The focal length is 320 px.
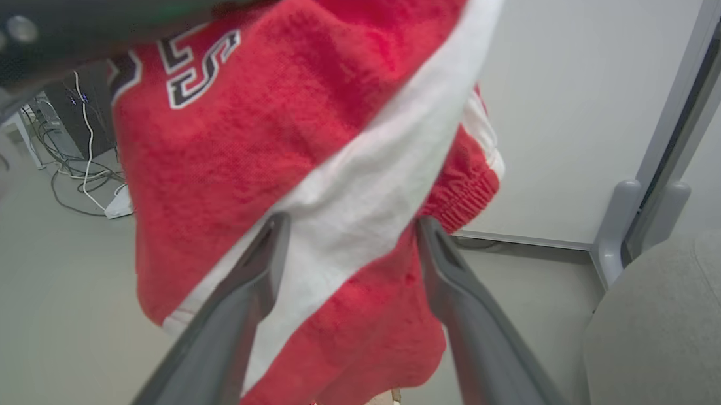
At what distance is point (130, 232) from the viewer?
0.991 m

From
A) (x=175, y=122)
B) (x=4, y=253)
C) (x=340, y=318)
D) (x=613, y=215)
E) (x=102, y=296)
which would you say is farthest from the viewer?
(x=4, y=253)

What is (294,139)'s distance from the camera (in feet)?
0.284

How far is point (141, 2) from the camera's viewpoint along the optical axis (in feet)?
0.219

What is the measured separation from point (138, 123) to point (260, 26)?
40mm

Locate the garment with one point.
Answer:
(305,138)

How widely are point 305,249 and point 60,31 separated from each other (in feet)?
0.254

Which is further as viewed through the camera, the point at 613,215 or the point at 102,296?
the point at 102,296

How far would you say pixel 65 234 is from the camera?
3.435ft

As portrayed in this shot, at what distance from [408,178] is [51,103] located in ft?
6.278

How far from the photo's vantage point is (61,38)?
0.062m

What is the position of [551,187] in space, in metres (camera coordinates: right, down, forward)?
(0.375, -0.030, 0.632)

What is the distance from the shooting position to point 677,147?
52.7cm

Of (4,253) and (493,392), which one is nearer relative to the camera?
(493,392)

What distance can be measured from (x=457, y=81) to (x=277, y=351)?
0.339 ft

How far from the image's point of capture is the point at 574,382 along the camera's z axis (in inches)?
20.93

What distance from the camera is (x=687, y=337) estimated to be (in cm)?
26.8

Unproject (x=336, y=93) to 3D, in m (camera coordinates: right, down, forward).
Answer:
(-0.006, -0.029, 0.085)
